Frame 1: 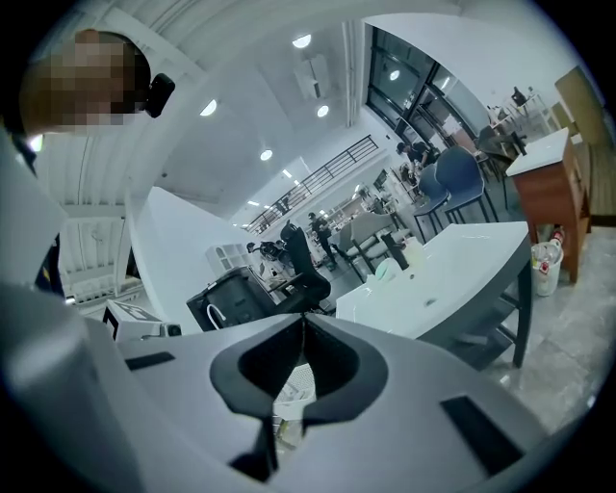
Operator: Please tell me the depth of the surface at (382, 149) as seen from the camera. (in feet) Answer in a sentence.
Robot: The surface at (382, 149) sits about 16.8 feet away.
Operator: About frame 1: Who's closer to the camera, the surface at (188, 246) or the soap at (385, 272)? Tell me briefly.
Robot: The soap at (385, 272).
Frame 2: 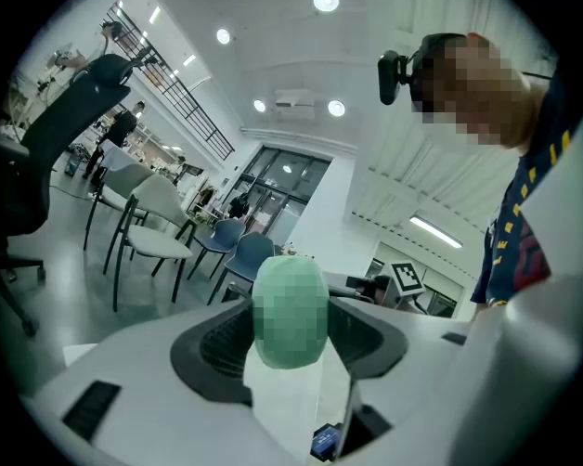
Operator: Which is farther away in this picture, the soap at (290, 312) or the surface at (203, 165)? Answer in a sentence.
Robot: That's the surface at (203, 165).
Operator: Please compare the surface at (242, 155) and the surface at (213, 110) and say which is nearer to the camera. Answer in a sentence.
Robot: I'd say the surface at (213, 110).
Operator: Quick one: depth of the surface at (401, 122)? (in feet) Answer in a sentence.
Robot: The camera is 3.5 feet from the surface at (401, 122).
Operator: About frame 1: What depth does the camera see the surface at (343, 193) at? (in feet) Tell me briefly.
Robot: About 19.7 feet.
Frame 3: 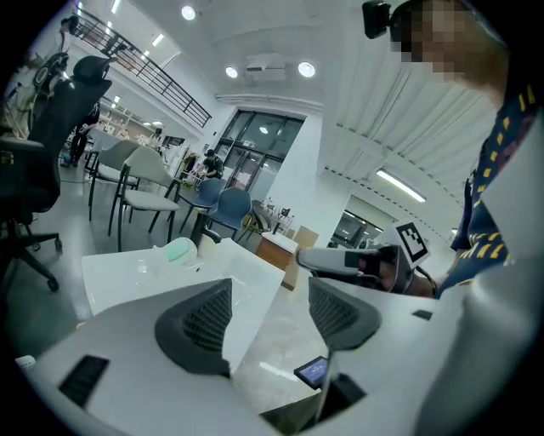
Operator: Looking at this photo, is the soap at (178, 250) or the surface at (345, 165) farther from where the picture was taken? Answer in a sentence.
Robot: The surface at (345, 165) sits farther back.
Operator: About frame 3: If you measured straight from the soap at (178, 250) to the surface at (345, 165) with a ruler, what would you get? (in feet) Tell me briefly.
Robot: Just about 11.9 feet.
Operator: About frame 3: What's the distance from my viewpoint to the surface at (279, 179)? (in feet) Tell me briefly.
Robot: 13.3 feet.
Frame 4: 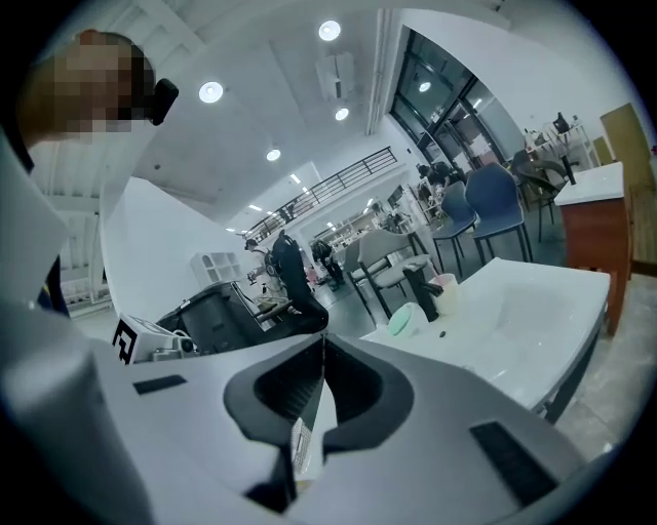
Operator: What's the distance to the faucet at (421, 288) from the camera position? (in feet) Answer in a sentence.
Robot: That's 1.2 feet.
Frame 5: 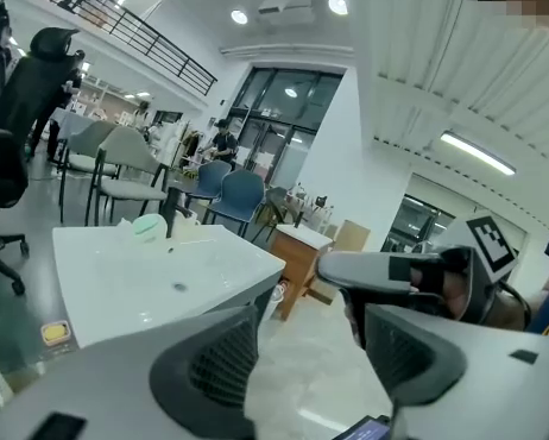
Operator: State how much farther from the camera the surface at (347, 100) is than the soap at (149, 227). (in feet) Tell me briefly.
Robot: Just about 10.0 feet.
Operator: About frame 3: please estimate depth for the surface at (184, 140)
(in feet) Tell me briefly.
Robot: Looks like 16.7 feet.
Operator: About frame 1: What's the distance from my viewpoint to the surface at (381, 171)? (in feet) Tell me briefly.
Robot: Roughly 19.0 feet from the viewpoint.
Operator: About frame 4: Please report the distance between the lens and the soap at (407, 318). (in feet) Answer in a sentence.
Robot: Its depth is about 1.2 feet.
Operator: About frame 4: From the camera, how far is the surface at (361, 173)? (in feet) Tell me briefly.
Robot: 18.5 feet or so.
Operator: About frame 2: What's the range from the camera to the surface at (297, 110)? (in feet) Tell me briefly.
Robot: Depth: 12.7 feet.
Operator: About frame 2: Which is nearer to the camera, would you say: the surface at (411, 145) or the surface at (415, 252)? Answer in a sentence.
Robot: The nearer one is the surface at (411, 145).
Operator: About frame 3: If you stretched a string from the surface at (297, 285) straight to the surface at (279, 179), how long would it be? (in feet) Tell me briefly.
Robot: 10.2 feet or so.
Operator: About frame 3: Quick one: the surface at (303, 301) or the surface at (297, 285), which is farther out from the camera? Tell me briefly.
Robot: the surface at (297, 285)
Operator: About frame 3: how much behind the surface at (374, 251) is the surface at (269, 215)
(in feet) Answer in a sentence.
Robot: It's 11.0 feet farther away.
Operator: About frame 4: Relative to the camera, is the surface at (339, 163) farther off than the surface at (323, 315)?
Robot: yes
